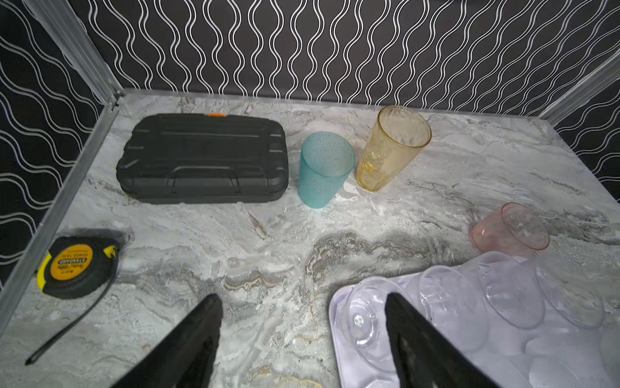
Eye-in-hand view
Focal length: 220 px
depth at the small pink tumbler at (507, 236): 33 cm
the black case at (192, 158) breadth: 14 cm
3D dist the small pink tumbler at (507, 236) to the black case at (192, 158): 49 cm
